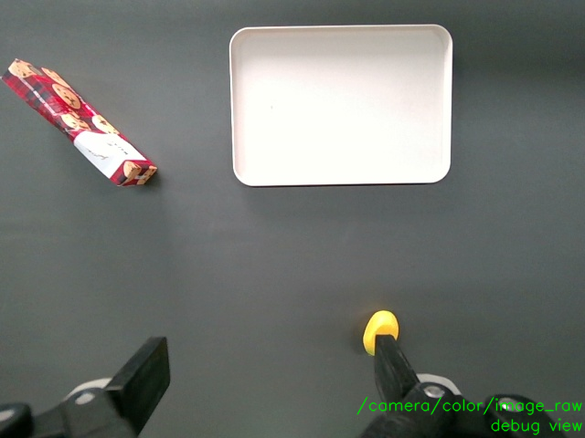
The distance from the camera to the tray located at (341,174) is 600 millimeters.
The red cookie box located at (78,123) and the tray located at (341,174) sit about 415 millimeters from each other.
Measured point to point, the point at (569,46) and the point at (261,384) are 773 millimeters apart.
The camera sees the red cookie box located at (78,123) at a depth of 527 millimeters.
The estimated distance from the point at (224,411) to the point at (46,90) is 605 millimeters.
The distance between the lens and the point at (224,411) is 648 millimeters.
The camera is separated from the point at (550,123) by 589 millimeters.
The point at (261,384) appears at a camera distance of 641 millimeters.
